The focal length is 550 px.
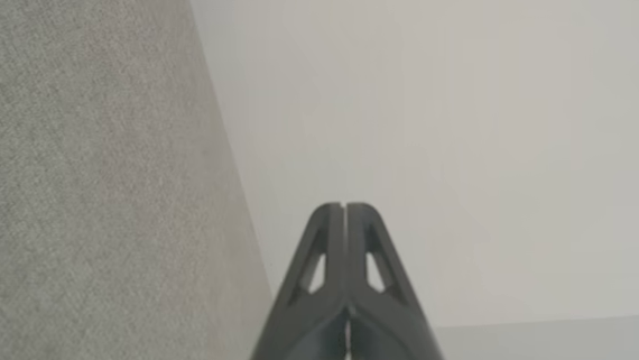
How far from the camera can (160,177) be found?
0.32 m

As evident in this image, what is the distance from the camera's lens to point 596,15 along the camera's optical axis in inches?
20.70

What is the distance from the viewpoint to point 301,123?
2.165 feet

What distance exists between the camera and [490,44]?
55.9 cm

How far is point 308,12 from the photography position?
0.57 meters

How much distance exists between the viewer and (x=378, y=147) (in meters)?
0.66

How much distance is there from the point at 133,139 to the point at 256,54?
0.34 meters

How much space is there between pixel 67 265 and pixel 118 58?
109 mm

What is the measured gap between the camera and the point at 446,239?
734mm

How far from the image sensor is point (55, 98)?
0.23 meters

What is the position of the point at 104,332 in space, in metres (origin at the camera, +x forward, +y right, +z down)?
(0.259, -0.095, 0.067)

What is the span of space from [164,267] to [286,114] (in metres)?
0.36

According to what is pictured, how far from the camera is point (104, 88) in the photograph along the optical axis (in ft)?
0.89

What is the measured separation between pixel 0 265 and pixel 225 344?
22.6 centimetres

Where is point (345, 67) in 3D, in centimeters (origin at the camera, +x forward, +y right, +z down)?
(60.6, 3.0, -12.5)

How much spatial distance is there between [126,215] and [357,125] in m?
0.40

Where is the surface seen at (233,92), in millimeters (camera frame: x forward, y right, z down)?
(640, -98, -102)

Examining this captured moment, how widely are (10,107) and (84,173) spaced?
0.05 m
